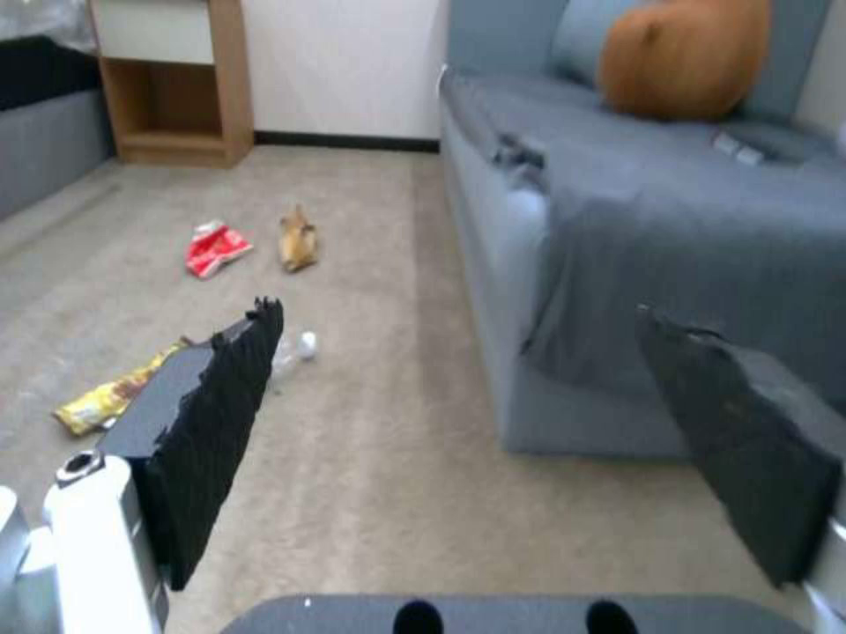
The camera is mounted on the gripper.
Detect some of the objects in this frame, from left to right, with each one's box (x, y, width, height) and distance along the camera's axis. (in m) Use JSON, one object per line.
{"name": "gray bed", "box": [0, 89, 114, 130], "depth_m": 1.288}
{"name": "yellow snack wrapper", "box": [53, 338, 137, 98], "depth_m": 0.631}
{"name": "wooden nightstand", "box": [89, 0, 165, 166], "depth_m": 1.676}
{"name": "red crumpled wrapper", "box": [185, 220, 68, 59], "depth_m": 1.046}
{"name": "clear plastic bottle", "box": [272, 331, 45, 49], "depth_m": 0.742}
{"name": "brown crumpled wrapper", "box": [278, 205, 40, 68], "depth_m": 1.026}
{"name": "gray sofa", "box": [440, 0, 406, 458], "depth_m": 0.445}
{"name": "blue-gray cushion", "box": [551, 0, 279, 120], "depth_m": 1.357}
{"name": "orange round pillow", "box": [598, 0, 173, 120], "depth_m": 0.839}

